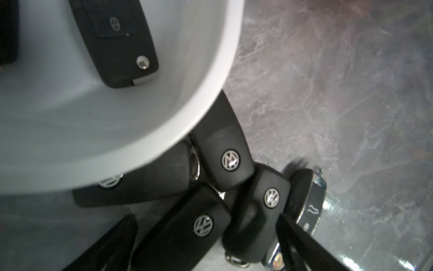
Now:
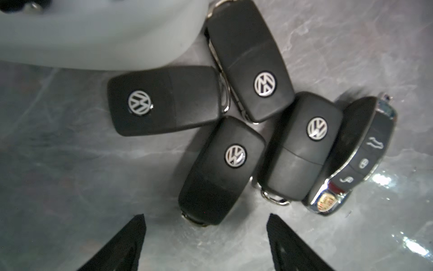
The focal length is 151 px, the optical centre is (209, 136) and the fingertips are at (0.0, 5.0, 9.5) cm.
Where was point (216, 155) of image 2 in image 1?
[184, 226]
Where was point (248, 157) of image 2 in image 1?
[214, 226]
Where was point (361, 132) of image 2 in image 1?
[303, 201]
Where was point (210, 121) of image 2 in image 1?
[180, 192]
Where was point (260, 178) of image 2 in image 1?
[223, 244]
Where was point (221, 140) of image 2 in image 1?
[190, 211]
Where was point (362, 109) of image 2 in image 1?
[303, 180]
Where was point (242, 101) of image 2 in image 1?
[211, 174]
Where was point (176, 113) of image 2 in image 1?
[146, 186]
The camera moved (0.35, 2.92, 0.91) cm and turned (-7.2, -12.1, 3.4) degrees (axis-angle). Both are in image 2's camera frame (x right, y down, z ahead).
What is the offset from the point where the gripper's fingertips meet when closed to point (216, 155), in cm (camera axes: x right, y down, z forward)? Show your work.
Match in image 1: (184, 226)
Lens distortion: small, but non-square pixels can throw off triangulation
Depth ≈ 8.9 cm
Right of the camera = (x - centre x) * depth / focal length = (216 - 209) * 8.9 / 151 = 0.4 cm
Down from the camera = (y - centre y) * depth / focal length = (155 - 136) * 8.9 / 151 = 1.1 cm
From the fingertips = (right, down, depth) - fingertips = (0.4, 1.1, 8.9) - (0.0, 5.0, 9.5) = (0.4, -3.9, -0.6) cm
Between the fingers? no
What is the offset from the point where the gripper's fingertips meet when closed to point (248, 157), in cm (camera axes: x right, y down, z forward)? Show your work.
Match in image 1: (214, 226)
Lens distortion: small, but non-square pixels can throw off triangulation
Depth ≈ 8.9 cm
Right of the camera = (x - centre x) * depth / focal length = (248 - 209) * 8.9 / 151 = 2.3 cm
Down from the camera = (y - centre y) * depth / focal length = (157 - 136) * 8.9 / 151 = 1.2 cm
From the fingertips = (right, down, depth) - fingertips = (2.3, 1.2, 8.9) - (0.0, 5.0, 9.5) = (2.3, -3.8, -0.6) cm
Between the fingers? no
